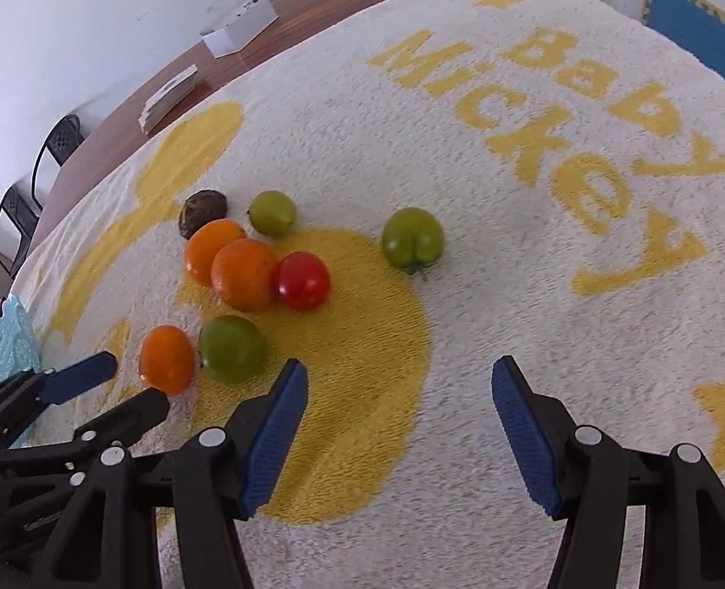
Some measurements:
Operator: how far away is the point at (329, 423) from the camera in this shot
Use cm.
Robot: Roughly 15.9 cm from the viewpoint.
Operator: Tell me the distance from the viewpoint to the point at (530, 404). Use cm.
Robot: Roughly 8.7 cm.
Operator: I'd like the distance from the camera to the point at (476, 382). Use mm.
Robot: Its depth is about 142 mm.
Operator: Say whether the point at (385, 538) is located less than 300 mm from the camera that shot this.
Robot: Yes
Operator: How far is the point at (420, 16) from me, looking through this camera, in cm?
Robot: Roughly 29.0 cm.
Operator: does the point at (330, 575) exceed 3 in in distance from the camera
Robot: Yes
